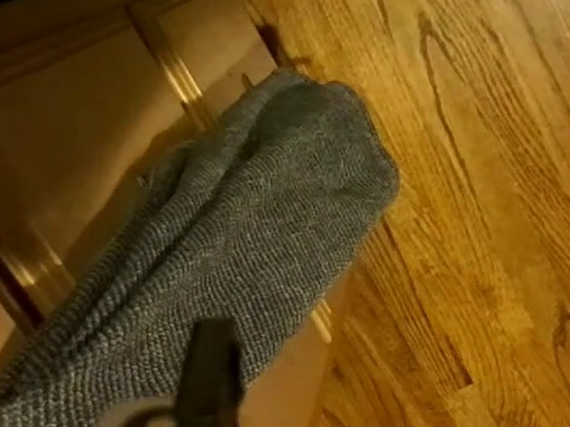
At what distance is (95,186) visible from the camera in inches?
19.38

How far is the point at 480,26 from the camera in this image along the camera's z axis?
105.3 cm

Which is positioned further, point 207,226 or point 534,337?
point 534,337

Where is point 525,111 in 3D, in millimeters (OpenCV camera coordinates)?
(313, -132, 1076)

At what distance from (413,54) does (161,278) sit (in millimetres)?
775

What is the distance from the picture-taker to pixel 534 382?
47.38 inches

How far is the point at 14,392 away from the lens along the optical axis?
1.060ft

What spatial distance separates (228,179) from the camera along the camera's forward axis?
492 millimetres

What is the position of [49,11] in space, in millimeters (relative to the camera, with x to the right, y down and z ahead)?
(-158, -135, 571)

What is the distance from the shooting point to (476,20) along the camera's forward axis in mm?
1053

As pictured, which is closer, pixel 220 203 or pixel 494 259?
pixel 220 203

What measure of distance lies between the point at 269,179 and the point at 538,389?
848 mm

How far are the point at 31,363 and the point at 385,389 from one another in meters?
0.98

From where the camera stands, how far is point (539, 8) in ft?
3.39

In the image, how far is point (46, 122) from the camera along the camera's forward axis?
476 mm

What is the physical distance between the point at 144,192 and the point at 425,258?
728 millimetres

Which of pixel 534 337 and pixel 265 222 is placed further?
pixel 534 337

